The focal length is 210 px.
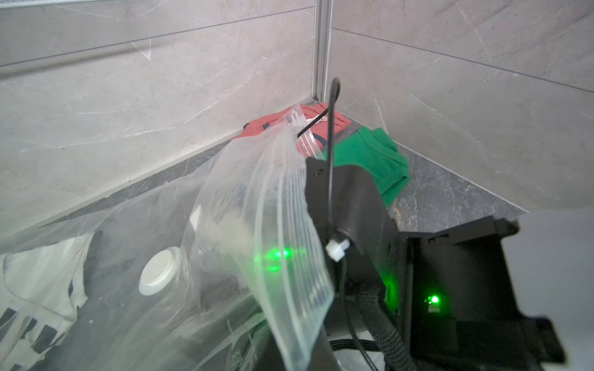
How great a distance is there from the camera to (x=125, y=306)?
27.6cm

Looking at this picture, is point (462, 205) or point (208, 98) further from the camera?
point (208, 98)

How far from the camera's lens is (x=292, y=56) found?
61.6cm

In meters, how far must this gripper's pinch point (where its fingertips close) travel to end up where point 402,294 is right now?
0.059

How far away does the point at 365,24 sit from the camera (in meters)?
0.524

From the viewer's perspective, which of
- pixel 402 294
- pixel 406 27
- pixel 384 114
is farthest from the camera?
pixel 384 114

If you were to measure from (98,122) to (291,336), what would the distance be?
1.679ft

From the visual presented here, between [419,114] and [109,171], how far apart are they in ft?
2.397

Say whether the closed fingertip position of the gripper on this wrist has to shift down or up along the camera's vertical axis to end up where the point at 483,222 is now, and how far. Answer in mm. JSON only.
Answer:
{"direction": "up", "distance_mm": 31}

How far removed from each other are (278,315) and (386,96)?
0.620m

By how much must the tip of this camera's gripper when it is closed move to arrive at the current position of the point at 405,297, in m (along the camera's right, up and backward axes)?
(0.058, -0.009, -0.015)

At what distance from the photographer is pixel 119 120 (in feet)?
1.340

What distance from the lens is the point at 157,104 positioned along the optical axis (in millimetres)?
438

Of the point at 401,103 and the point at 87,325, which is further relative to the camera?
the point at 401,103

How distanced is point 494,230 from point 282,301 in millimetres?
97

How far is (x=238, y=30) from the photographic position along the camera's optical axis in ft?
1.558

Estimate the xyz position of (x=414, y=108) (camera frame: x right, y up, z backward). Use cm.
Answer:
(30.5, 17.1, -53.6)

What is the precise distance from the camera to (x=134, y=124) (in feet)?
1.405

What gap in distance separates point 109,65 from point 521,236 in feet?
1.780

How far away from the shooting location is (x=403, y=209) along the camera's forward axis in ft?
1.287

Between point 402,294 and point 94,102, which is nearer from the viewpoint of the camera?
point 402,294

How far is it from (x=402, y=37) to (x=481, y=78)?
0.186 metres

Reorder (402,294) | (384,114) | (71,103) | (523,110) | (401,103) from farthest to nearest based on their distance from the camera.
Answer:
1. (384,114)
2. (401,103)
3. (523,110)
4. (71,103)
5. (402,294)

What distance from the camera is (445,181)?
438 millimetres

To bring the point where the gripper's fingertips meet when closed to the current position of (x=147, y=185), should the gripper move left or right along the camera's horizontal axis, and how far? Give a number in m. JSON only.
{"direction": "left", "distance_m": 0.317}

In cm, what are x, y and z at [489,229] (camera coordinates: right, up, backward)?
(8.8, -2.2, -9.4)

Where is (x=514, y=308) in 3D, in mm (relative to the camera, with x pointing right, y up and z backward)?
(84, -47, -79)
